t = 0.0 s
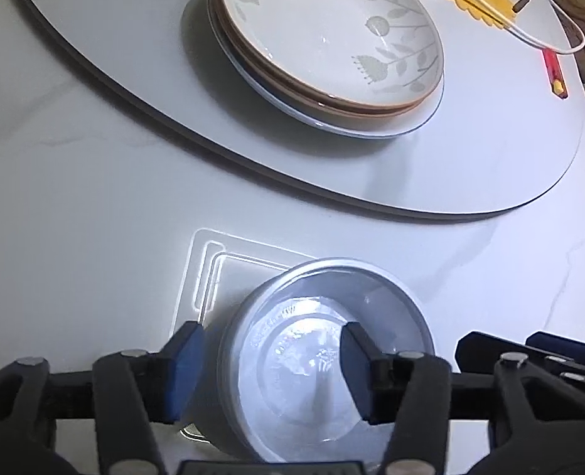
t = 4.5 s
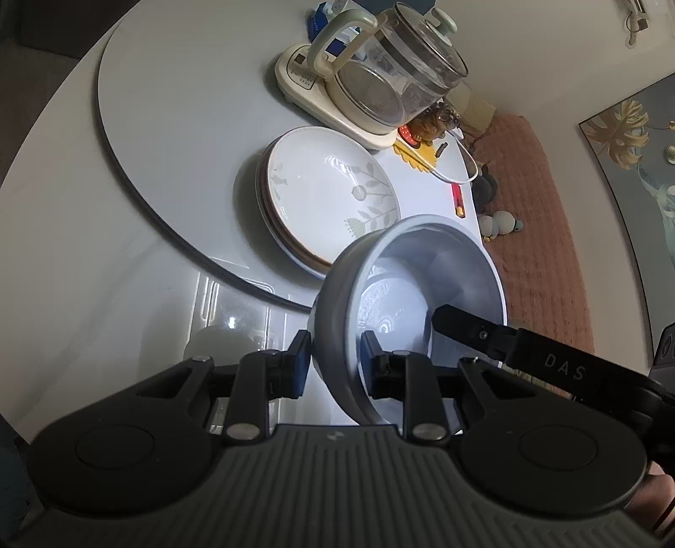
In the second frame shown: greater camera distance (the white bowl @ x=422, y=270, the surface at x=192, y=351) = surface at x=192, y=351
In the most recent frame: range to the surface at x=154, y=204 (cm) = 27.7
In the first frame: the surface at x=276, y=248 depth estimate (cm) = 32.3
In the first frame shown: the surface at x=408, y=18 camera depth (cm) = 37.1
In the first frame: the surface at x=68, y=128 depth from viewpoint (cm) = 29.4
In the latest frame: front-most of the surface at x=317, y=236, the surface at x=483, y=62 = surface at x=317, y=236
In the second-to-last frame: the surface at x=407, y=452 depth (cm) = 6.8
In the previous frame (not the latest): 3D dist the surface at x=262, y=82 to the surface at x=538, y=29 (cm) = 52.0
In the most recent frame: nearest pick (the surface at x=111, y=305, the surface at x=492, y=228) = surface at x=111, y=305
